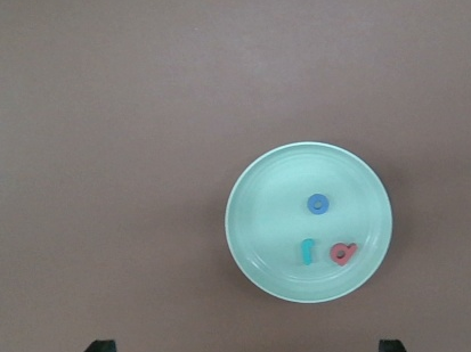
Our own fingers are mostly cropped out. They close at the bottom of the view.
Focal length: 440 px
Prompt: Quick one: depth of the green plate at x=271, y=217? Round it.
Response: 0.55m

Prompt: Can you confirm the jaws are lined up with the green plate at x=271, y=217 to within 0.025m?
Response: yes

